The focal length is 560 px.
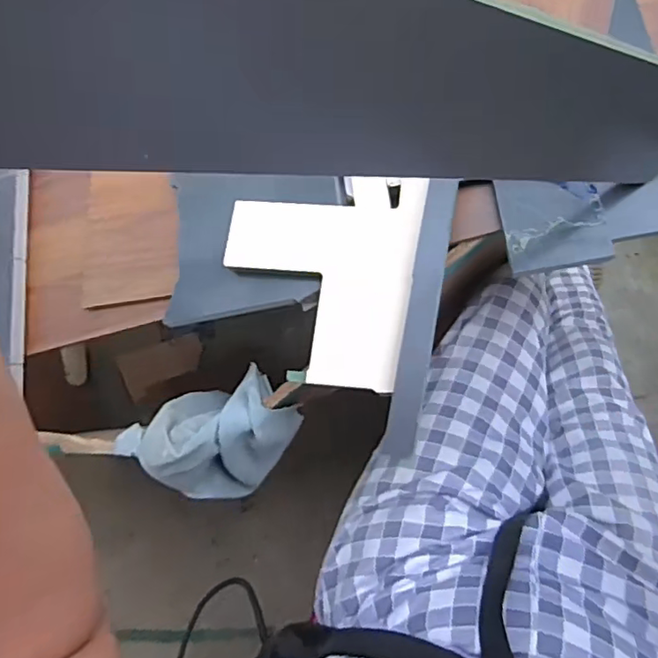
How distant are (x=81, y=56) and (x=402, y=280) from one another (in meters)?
0.390

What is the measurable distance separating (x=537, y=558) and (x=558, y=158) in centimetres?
36.0

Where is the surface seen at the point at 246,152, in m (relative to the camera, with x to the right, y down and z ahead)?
(-0.091, -0.206, 0.642)

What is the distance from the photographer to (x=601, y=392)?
2.083 ft

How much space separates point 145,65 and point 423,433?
0.471m

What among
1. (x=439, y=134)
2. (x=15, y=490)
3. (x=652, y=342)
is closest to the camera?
(x=15, y=490)

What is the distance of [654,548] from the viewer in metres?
0.492

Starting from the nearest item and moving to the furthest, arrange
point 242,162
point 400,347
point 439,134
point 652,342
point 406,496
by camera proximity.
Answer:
point 400,347
point 406,496
point 439,134
point 242,162
point 652,342

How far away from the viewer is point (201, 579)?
3.761 ft

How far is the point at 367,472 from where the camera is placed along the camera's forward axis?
1.879ft

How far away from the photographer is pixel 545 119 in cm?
49.8

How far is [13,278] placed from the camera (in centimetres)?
63.7

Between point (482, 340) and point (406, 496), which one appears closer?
point (406, 496)

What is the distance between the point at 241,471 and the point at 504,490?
11.07 inches

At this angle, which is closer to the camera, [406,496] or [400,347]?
[400,347]

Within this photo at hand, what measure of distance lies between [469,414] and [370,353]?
140mm

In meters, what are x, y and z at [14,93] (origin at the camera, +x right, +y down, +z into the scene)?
(-0.281, -0.218, 0.538)

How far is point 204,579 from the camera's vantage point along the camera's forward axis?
3.754ft

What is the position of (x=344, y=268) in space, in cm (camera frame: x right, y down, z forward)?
(1.7, -5.5, 49.7)

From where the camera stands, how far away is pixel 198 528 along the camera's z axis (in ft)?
3.792

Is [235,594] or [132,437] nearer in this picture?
[132,437]

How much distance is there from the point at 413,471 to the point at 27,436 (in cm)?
33.2

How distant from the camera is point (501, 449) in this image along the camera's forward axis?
1.725 feet
